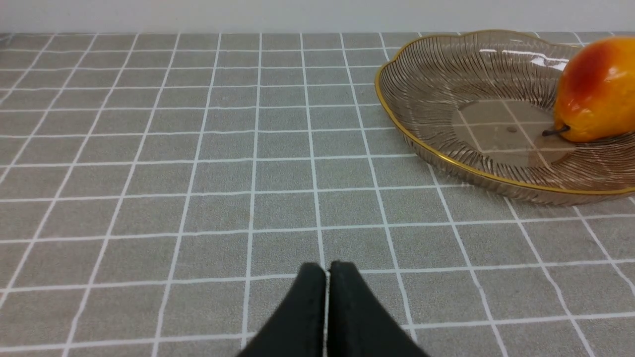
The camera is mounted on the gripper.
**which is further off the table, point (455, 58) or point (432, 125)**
The one that's higher is point (455, 58).

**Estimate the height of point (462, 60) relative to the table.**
Point (462, 60) is 21 mm above the table.

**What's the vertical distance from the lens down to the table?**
The lens's height over the table is 233 mm.

